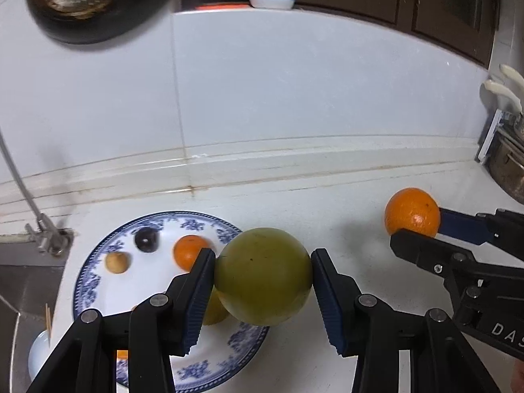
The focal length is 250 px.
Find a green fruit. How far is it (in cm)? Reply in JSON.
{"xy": [264, 269], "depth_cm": 9.5}
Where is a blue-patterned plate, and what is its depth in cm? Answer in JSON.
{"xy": [226, 346], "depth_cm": 18.2}
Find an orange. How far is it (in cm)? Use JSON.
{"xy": [411, 209], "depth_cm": 13.2}
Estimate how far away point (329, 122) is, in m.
0.356
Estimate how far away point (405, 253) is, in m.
0.128
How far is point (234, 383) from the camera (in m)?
0.161
